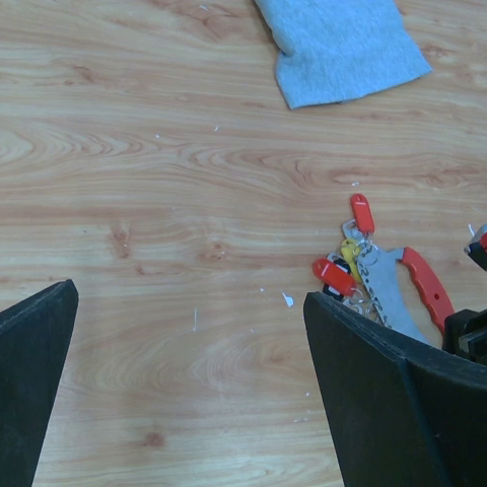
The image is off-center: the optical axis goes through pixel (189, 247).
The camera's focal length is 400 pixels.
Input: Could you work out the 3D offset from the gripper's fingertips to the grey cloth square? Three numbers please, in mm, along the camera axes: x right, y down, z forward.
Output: (188, -250, 312)
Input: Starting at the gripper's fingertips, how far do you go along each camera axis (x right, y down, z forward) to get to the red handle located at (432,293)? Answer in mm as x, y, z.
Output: (255, 30, 261)
